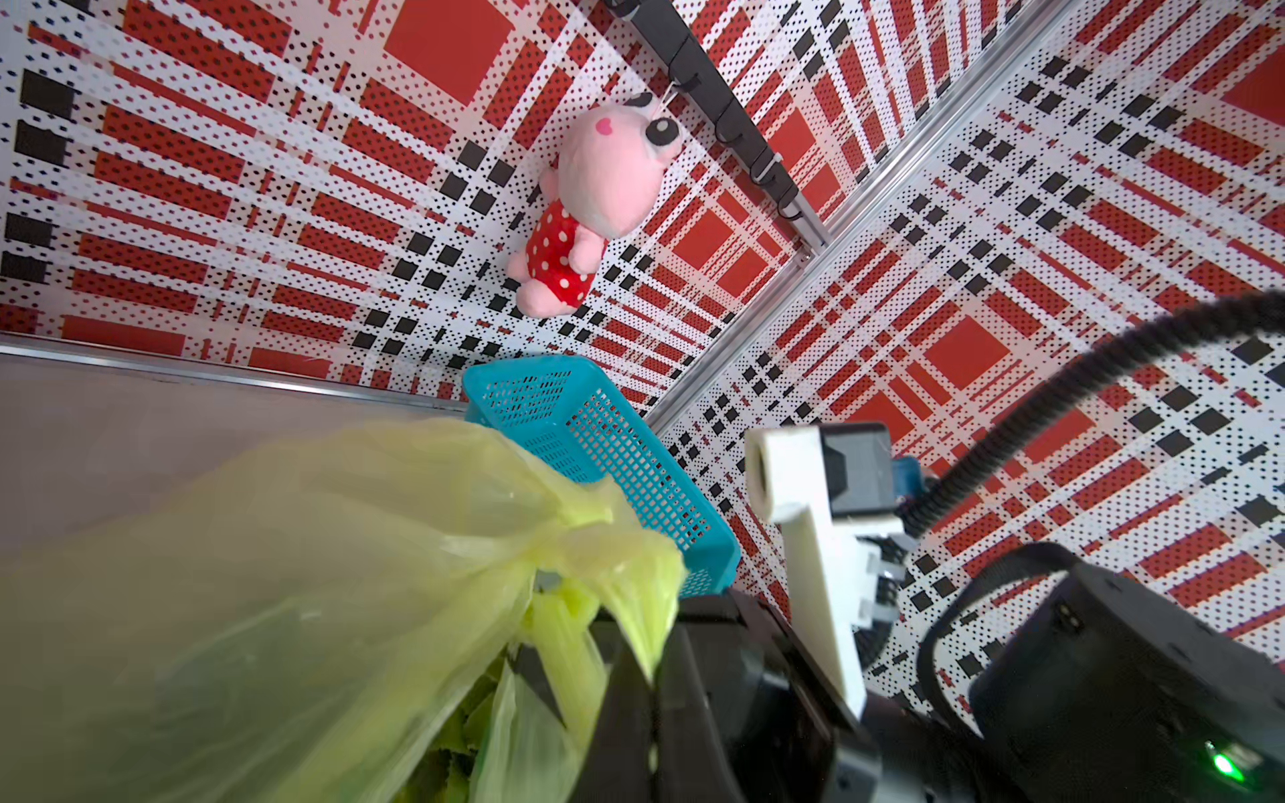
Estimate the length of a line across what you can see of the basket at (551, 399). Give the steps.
Physical size ≈ 38.4 cm
Edge pixels: (495, 362), (738, 563)
Apparent size = √((738 − 495)² + (563 − 362)²) = 315 px
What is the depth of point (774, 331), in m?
0.772
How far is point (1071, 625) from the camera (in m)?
0.141
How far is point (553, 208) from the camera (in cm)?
41.1
